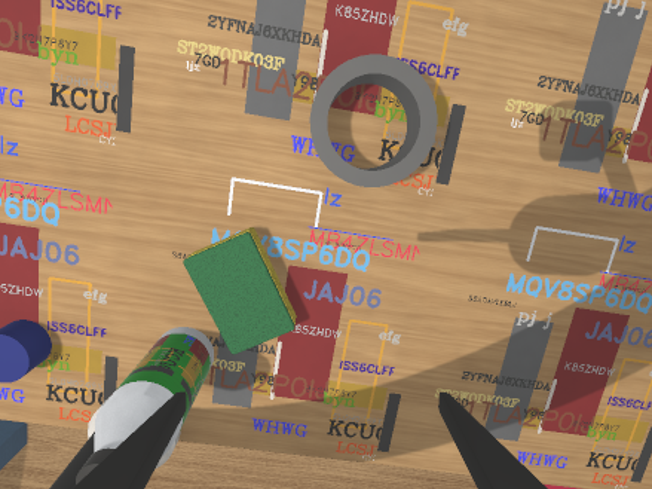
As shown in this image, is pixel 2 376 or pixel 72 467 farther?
pixel 2 376

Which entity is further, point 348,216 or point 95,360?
point 95,360

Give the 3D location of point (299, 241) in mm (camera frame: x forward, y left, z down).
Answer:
(389, 26, -3)

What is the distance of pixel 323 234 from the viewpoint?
0.388 m

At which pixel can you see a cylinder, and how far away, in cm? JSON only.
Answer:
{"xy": [12, 351], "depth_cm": 37.2}

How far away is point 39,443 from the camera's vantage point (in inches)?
58.40

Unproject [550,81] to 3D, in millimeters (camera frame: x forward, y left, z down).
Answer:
(361, -206, -150)

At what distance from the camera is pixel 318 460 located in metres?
1.530

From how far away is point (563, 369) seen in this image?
428mm

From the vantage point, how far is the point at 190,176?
1.220 feet

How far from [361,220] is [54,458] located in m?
1.748

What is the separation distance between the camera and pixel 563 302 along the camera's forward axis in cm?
41.0

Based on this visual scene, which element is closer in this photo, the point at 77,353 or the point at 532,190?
the point at 532,190

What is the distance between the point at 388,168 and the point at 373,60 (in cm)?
8.5

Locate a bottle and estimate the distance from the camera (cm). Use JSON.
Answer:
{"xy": [152, 388], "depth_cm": 30.3}

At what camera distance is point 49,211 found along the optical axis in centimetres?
37.6

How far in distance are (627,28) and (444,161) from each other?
7.73 inches

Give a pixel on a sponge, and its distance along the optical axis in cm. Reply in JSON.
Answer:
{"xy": [241, 290], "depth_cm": 36.6}

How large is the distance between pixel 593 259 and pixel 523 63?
0.207m

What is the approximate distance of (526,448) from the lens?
449mm
